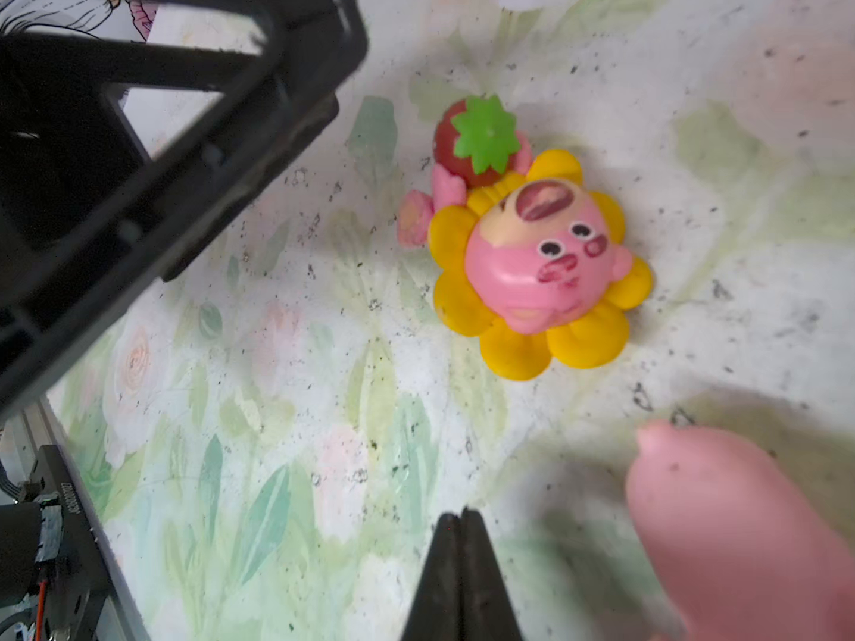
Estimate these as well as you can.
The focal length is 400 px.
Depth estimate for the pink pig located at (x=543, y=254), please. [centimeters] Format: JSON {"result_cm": 8.6}
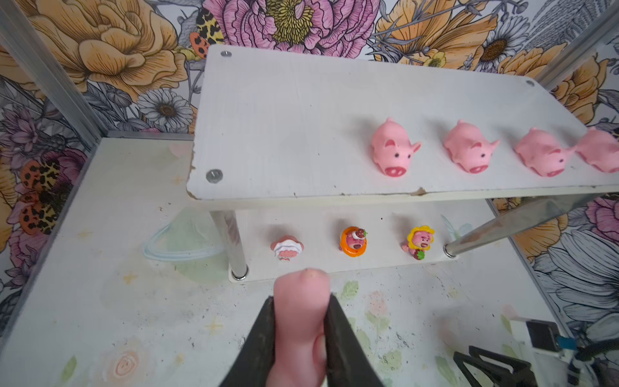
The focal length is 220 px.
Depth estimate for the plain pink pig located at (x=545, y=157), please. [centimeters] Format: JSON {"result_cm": 21.8}
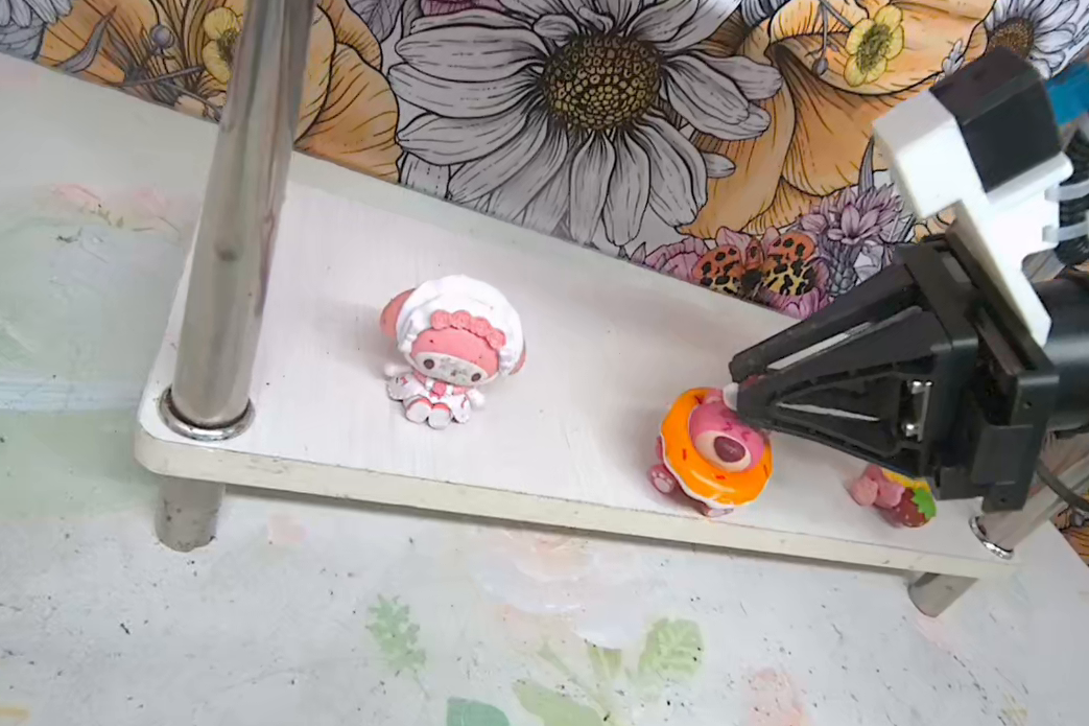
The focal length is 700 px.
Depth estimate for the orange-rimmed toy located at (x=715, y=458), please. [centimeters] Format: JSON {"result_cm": 31.2}
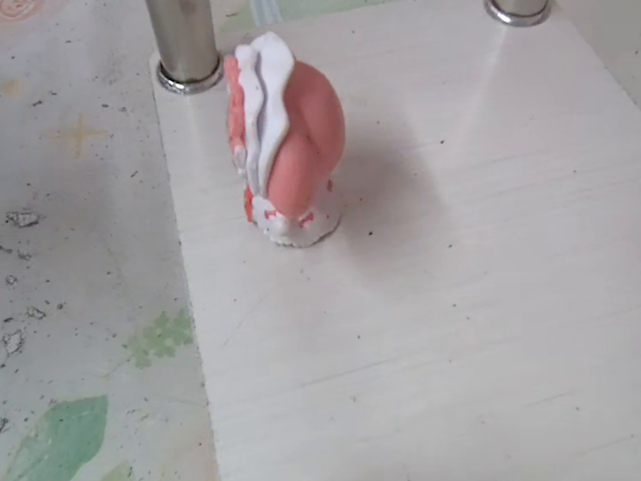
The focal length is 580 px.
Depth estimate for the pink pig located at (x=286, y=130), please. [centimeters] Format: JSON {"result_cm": 16.5}
